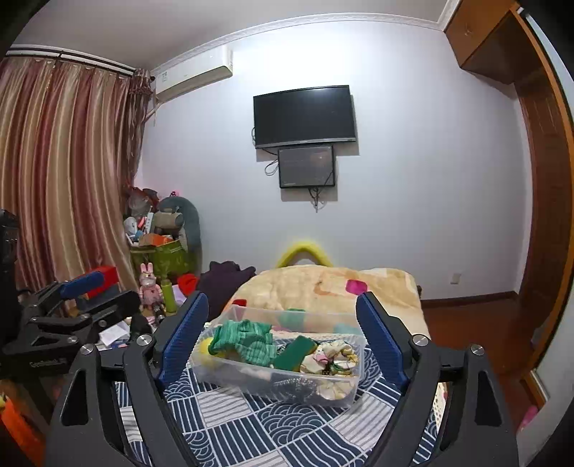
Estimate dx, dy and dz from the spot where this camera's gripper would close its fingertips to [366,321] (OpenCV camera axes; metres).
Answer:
(0.045, 0.008, -0.023)

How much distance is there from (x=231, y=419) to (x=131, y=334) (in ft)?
2.12

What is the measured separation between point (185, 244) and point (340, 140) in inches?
55.83

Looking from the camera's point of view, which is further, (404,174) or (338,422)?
(404,174)

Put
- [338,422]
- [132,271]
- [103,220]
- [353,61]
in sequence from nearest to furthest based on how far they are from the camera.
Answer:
[338,422] < [353,61] < [103,220] < [132,271]

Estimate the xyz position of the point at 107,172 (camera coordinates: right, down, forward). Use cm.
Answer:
(-148.8, -56.5, 141.3)

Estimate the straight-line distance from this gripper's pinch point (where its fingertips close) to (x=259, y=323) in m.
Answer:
0.23

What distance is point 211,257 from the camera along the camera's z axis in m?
1.91

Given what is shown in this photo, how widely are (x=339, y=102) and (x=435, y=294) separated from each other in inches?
64.91

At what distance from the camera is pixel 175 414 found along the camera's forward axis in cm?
22.4

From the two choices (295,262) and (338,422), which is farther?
(295,262)

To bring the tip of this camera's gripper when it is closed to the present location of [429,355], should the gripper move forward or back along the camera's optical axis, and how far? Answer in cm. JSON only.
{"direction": "back", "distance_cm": 6.6}

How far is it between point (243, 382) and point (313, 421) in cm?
11.5

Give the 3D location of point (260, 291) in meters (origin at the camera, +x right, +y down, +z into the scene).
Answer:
(-0.074, 0.200, 0.820)

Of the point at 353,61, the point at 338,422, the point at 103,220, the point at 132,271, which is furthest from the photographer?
the point at 132,271

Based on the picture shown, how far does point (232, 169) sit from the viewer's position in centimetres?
168.2

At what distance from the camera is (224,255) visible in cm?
186.7

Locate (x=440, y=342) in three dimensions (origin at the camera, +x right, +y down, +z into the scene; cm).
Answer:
(105.7, 68.9, 107.1)

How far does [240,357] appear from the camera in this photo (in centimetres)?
28.2

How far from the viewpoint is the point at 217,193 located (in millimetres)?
1758

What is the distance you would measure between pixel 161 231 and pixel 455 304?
263.3 cm

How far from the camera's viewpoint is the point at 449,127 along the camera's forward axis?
45.41 inches

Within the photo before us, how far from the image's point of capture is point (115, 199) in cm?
151.6

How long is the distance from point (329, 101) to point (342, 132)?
0.816 ft

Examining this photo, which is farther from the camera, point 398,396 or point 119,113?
point 119,113

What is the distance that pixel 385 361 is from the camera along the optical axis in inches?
3.16

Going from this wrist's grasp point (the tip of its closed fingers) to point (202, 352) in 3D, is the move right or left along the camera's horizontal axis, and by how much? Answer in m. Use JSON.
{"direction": "left", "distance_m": 0.119}
